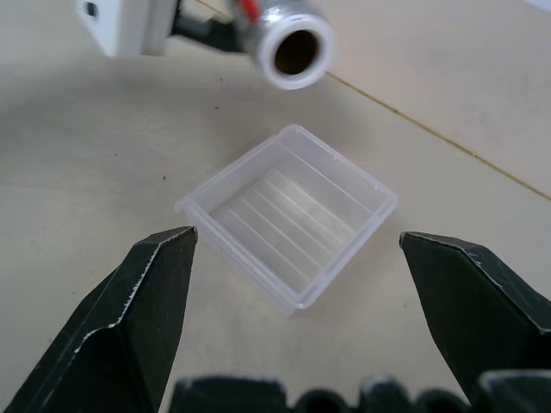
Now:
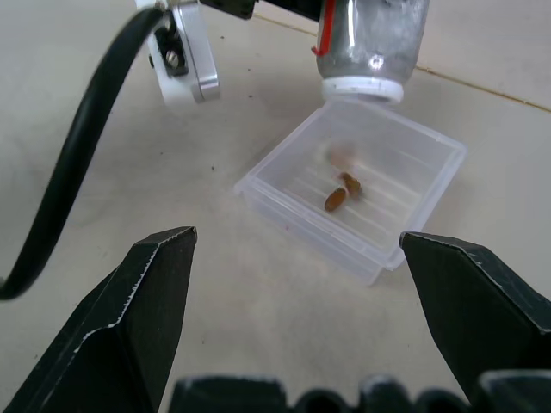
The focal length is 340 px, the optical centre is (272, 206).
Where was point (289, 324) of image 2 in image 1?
[205, 345]
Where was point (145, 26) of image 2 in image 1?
moved
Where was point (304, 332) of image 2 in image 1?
[217, 354]
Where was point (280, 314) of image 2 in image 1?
[198, 334]
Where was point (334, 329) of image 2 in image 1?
[246, 355]
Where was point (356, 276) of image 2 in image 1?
[278, 306]
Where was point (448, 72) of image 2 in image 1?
[409, 113]
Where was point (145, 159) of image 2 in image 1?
[97, 161]
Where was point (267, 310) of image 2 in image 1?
[187, 328]
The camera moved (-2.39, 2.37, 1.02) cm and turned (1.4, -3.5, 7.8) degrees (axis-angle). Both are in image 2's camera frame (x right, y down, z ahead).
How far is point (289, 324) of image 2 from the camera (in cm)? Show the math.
Match in image 1: (205, 345)
Lens distortion: small
With the camera's turn undone = (205, 345) rotated by (-1.4, 3.5, -7.8) degrees = (246, 360)
Shift in x = 246 − 289 = -43 px
Pixels from centre = 246 − 272 = -26 px
Depth = (focal length × move right − pixels from centre × move ahead) / shift = (340 × (-2.39) − (-26) × 1.02) / (-43) = (-812.6 − (-26.52)) / (-43) = -786.08 / (-43) = 18.3 cm
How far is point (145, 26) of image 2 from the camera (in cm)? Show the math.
Match in image 1: it moved, so can't triangulate
Estimated depth ≈ 11.9 cm
